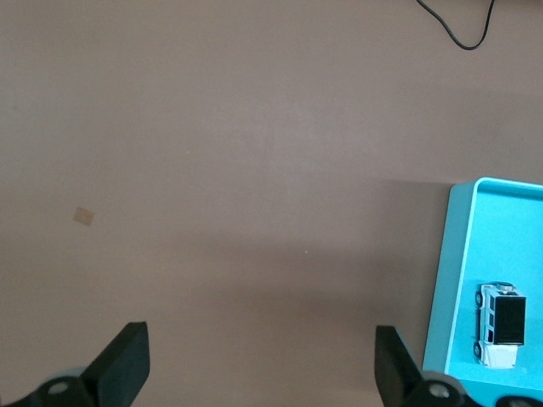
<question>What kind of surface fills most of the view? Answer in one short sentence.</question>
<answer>Most of the view is a plain, smooth, beige-brown surface.</answer>
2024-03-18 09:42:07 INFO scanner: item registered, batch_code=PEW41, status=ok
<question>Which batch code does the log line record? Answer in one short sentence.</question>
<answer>The log line records the batch code PEW41.</answer>
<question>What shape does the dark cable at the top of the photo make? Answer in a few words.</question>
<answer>A U-shaped curve</answer>
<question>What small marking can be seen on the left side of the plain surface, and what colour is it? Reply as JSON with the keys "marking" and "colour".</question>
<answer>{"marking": "small square patch", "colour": "tan"}</answer>
<question>What distance separates the spot at pixel (280,377) from the camera (centimeters)? Digits only.</question>
<answer>61.3</answer>
